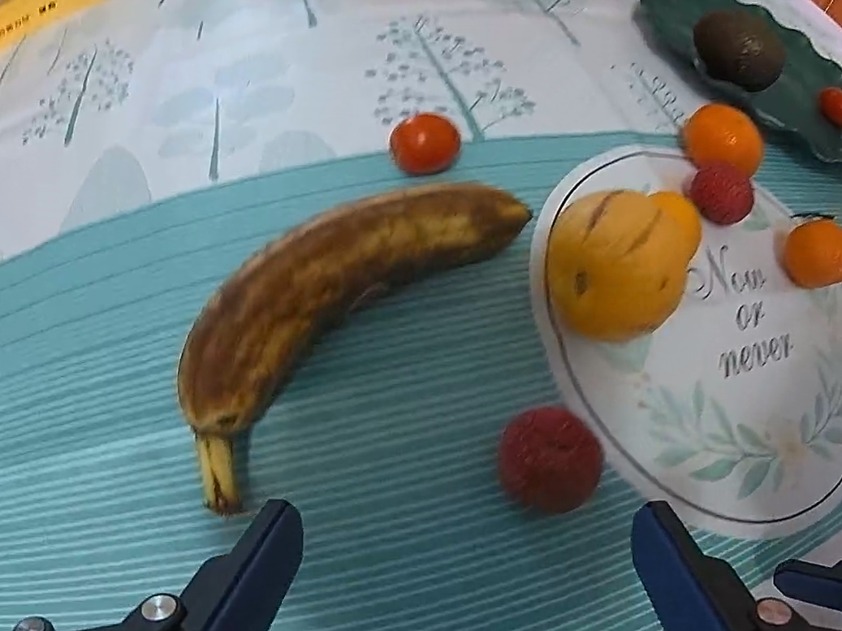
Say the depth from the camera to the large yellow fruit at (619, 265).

Somewhere near 15.0 centimeters.

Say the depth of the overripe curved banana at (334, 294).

Somewhere near 15.6 centimeters.

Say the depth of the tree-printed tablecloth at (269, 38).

Somewhere near 24.3 centimeters.

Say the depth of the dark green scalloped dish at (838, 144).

Somewhere near 27.7 centimeters.

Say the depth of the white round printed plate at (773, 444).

Somewhere near 18.6 centimeters.

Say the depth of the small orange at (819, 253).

Somewhere near 19.4 centimeters.

